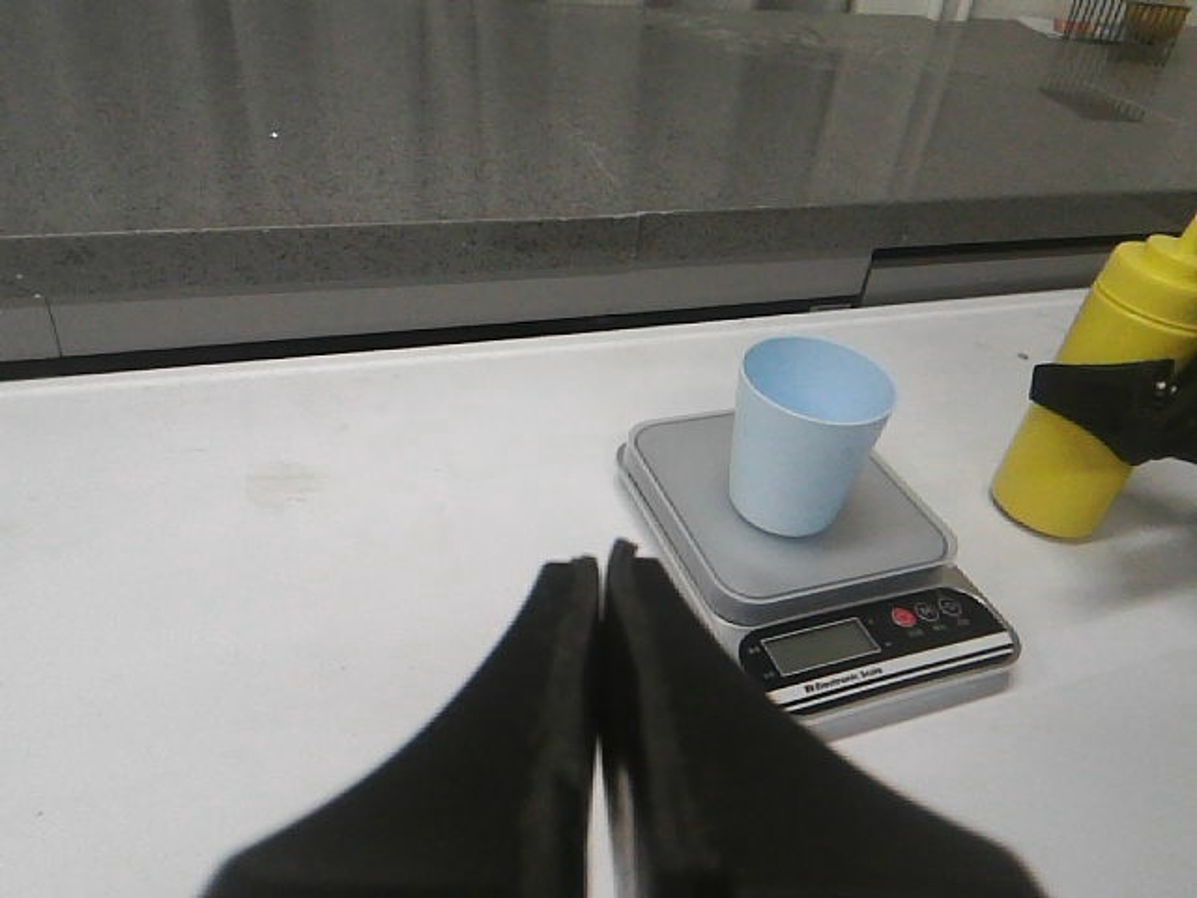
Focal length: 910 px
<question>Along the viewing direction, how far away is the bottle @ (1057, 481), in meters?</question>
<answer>Looks like 0.52 meters.</answer>
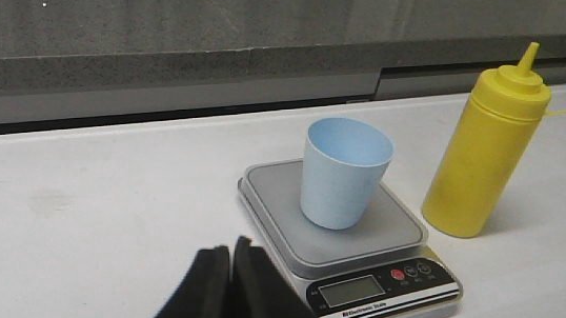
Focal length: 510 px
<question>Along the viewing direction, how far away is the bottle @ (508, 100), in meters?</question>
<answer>Looks like 0.44 meters.</answer>
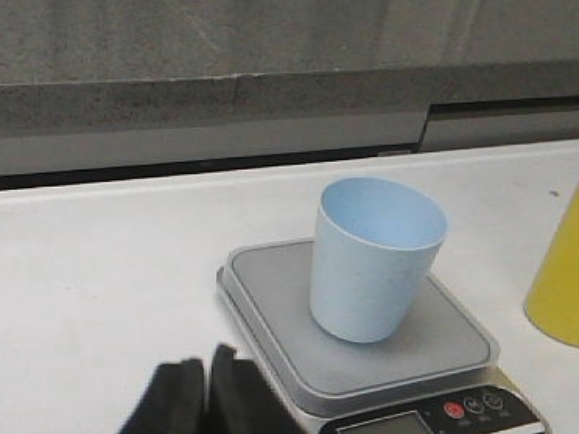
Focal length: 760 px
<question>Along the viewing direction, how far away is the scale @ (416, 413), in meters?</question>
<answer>Looks like 0.45 meters.</answer>
